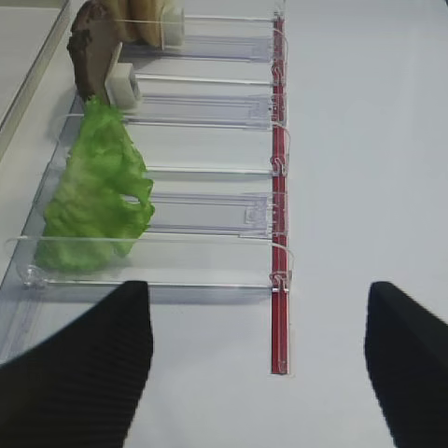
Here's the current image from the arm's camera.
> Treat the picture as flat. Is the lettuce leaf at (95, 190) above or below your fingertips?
The lettuce leaf at (95, 190) appears above the fingertips in the picture.
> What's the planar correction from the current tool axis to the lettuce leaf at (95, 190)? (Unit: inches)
4 inches to the left, 1 inch down.
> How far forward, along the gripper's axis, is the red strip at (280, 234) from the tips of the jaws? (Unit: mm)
204 millimeters.
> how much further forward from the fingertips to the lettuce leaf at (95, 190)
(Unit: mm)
167 millimeters.
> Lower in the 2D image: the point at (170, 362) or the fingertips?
The point at (170, 362) is lower in the 2D image.
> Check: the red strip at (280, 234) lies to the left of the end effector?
No.
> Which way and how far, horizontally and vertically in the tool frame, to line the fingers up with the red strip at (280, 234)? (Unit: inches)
Move 1 inch to the right and 3 inches down.
